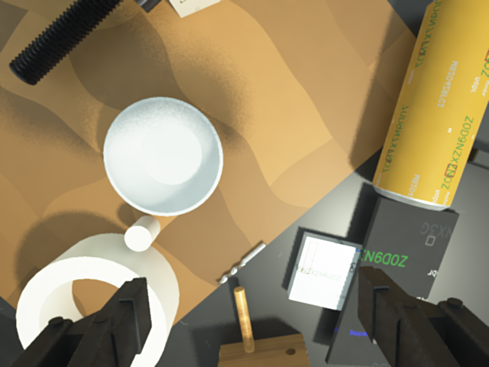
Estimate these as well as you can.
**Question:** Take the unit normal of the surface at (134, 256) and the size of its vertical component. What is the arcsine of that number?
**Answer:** Approximately 0°

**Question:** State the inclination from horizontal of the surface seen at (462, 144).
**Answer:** Approximately 21°

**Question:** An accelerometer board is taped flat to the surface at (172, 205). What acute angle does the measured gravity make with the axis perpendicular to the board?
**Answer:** Approximately 62°

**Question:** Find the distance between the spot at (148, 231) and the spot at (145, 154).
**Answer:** Approximately 6.0 centimeters

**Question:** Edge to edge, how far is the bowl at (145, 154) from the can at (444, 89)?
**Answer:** Approximately 11.0 centimeters

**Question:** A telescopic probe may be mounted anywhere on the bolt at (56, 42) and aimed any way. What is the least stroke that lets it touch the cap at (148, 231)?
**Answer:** Approximately 11.9 centimeters

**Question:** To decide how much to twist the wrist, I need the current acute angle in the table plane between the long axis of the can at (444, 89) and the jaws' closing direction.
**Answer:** Approximately 74°

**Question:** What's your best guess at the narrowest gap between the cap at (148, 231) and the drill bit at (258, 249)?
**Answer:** Approximately 6.4 centimeters

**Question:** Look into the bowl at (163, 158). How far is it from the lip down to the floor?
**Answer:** Approximately 2.5 centimeters

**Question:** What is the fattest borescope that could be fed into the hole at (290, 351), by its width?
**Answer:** Approximately 0.8 centimeters

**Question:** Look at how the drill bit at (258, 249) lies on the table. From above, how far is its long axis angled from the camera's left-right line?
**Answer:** Approximately 43°

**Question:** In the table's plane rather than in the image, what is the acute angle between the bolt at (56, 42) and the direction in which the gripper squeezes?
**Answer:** Approximately 36°

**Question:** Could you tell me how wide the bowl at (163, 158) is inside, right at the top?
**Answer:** Approximately 8.0 centimeters

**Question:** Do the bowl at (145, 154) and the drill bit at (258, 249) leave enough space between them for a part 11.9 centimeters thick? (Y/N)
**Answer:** N

